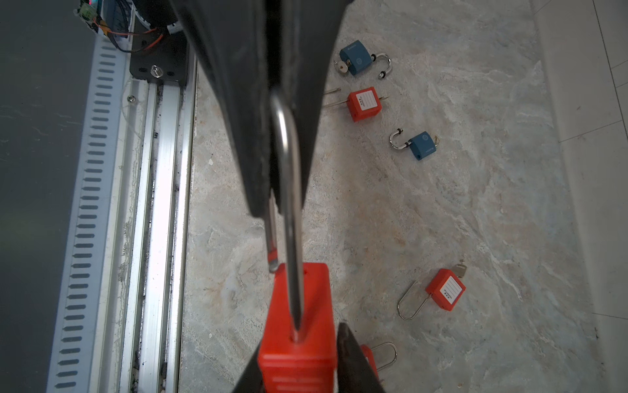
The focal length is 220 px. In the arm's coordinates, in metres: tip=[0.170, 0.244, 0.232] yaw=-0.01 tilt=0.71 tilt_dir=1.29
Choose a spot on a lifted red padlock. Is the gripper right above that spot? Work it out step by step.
Lifted red padlock: pixel (297, 340)
Where the gripper would land: (300, 338)
Offset right in the picture ≈ -0.009 m
Offset up in the picture ≈ 0.010 m
Picture right, in the arm's axes = (cos(yaw), sin(yaw)) = (cos(-0.01), sin(-0.01)) = (1.000, -0.010)
Picture up, in the arm's axes = (-sin(yaw), cos(yaw)) = (0.010, 1.000)
Move = offset right × picture right + offset up × picture up = -0.009 × (1.000, -0.010) + 0.010 × (0.010, 1.000) = (-0.009, 0.010) m
Goal = tip + move = (0.170, 0.244) + (-0.009, 0.010) = (0.161, 0.254) m
Distance to move = √((-0.009)² + 0.010²) = 0.013 m
Lined up (within 0.02 m)? 0.013 < 0.02, so yes
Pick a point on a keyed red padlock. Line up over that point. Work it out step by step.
Keyed red padlock: pixel (445, 289)
Where the gripper would land: (300, 338)
Offset right in the picture ≈ 0.272 m
Offset up in the picture ≈ -0.010 m (as if seen from straight overhead; perspective puts the point's pixel above the landing spot)
Picture right, in the arm's axes = (cos(yaw), sin(yaw)) = (cos(-0.01), sin(-0.01)) = (1.000, -0.010)
Picture up, in the arm's axes = (-sin(yaw), cos(yaw)) = (0.010, 1.000)
Move = offset right × picture right + offset up × picture up = 0.272 × (1.000, -0.010) + (-0.010) × (0.010, 1.000) = (0.272, -0.013) m
Goal = tip + move = (0.170, 0.244) + (0.272, -0.013) = (0.442, 0.231) m
Distance to move = √(0.272² + (-0.013)²) = 0.272 m
Lined up already (within 0.02 m)? 0.272 ≥ 0.02, so no
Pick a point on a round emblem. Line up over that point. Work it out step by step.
Round emblem: pixel (425, 138)
Where the gripper would land: (300, 338)
Offset right in the picture ≈ 0.264 m
Offset up in the picture ≈ 0.222 m
Picture right, in the arm's axes = (cos(yaw), sin(yaw)) = (cos(-0.01), sin(-0.01)) = (1.000, -0.010)
Picture up, in the arm's axes = (-sin(yaw), cos(yaw)) = (0.010, 1.000)
Move = offset right × picture right + offset up × picture up = 0.264 × (1.000, -0.010) + 0.222 × (0.010, 1.000) = (0.266, 0.219) m
Goal = tip + move = (0.170, 0.244) + (0.266, 0.219) = (0.436, 0.463) m
Distance to move = √(0.266² + 0.219²) = 0.345 m
Lined up already (within 0.02 m)? 0.345 ≥ 0.02, so no
